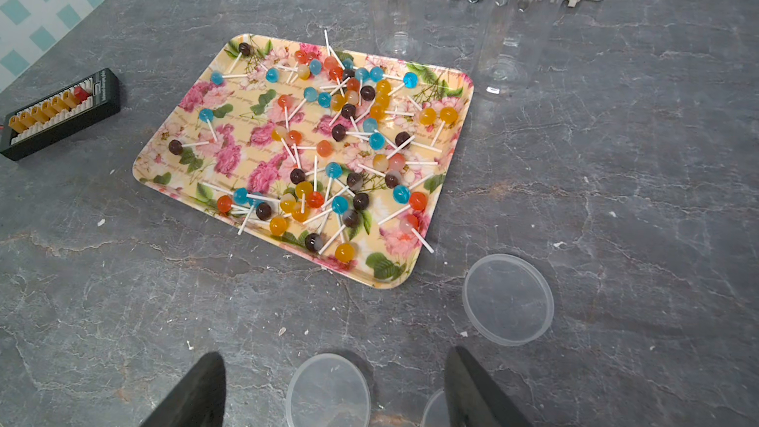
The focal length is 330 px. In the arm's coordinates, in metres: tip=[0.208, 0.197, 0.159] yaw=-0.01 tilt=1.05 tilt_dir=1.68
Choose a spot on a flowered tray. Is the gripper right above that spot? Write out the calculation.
Flowered tray: pixel (246, 160)
Going straight down, the gripper lands at: (376, 402)
Error right in the image ≈ -0.118 m
Error up in the image ≈ 0.195 m
Image right, in the arm's axes = (cos(yaw), sin(yaw)) = (cos(-0.01), sin(-0.01)) = (1.000, -0.010)
Image up, in the arm's axes = (-sin(yaw), cos(yaw)) = (0.010, 1.000)
Move = error right * image right + error up * image up = -0.118 * (1.000, -0.010) + 0.195 * (0.010, 1.000) = (-0.116, 0.196) m
Target = tip + move = (0.208, 0.197) + (-0.116, 0.196) = (0.092, 0.393) m
Length of the move = sqrt((-0.116)^2 + 0.196^2) = 0.228 m
Lined up (within 0.02 m)? 0.228 >= 0.02, so no
